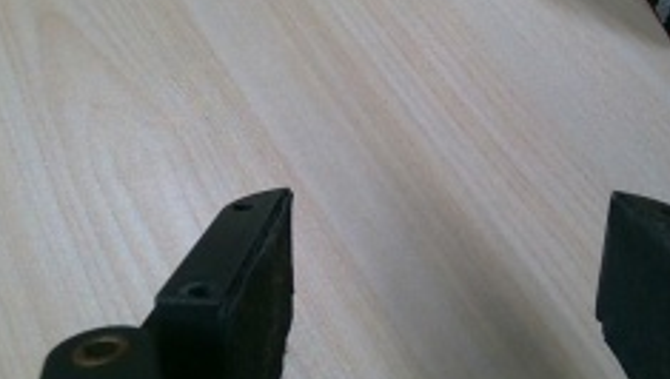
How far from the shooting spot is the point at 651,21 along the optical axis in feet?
0.472

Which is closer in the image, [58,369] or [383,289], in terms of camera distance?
[58,369]

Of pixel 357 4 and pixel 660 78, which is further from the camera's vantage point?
pixel 357 4

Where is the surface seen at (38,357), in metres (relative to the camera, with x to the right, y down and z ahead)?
(-0.074, 0.043, 0.163)

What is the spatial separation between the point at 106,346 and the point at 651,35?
136 millimetres

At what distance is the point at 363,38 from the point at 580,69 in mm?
55

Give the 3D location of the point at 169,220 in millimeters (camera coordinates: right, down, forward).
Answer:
(-42, 8, 163)

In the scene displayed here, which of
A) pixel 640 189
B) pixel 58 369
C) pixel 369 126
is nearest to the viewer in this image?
pixel 58 369

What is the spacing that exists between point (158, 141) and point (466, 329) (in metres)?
0.094

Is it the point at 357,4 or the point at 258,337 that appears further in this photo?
the point at 357,4

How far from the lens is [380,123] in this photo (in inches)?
6.12

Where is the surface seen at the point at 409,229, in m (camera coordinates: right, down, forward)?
(0.018, 0.009, 0.147)

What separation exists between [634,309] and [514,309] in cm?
5.1

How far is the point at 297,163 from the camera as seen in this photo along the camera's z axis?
0.519ft

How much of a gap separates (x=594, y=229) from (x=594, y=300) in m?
0.016

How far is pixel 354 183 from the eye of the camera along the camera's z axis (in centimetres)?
15.3

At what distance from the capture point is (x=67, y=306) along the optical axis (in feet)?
0.540

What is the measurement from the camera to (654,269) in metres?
0.080

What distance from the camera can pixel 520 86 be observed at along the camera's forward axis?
0.148 m

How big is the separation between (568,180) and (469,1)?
0.176ft

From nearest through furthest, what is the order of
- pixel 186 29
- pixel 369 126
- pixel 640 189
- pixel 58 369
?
pixel 58 369
pixel 640 189
pixel 369 126
pixel 186 29

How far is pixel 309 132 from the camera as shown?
0.524ft

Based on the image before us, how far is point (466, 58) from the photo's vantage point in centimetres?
15.4
